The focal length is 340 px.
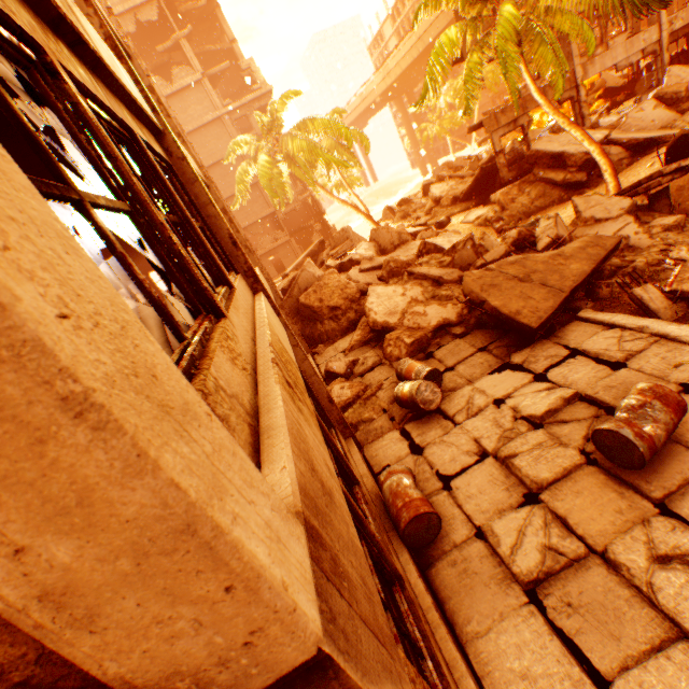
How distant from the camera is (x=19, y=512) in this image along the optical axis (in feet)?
1.53

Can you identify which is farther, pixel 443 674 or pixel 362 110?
pixel 362 110

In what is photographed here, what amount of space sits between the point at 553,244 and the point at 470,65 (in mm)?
6791

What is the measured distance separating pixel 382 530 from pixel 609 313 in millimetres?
5795

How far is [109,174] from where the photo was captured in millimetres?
1848

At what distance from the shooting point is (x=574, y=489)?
4.10 m

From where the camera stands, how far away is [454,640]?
3428 millimetres

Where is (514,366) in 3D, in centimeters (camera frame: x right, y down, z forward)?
(318, 41, 645)

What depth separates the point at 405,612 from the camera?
300cm

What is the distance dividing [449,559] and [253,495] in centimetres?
423

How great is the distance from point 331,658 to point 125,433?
0.62 metres

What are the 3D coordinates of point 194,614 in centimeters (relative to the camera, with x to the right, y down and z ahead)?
(-26, 46, 59)

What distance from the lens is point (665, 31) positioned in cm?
1656

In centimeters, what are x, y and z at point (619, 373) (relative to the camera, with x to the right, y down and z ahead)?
(414, 43, 518)

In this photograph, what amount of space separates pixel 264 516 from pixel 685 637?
4.07 m

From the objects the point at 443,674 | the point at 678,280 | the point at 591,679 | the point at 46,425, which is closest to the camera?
the point at 46,425

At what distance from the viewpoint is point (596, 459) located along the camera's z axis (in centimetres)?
427

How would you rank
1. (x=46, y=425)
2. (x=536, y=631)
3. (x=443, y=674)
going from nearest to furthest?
(x=46, y=425) → (x=443, y=674) → (x=536, y=631)

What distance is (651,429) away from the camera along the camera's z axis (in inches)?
146

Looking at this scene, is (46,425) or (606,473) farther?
(606,473)

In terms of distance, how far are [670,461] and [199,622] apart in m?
5.12

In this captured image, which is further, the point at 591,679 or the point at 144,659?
the point at 591,679

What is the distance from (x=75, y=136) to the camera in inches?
68.7
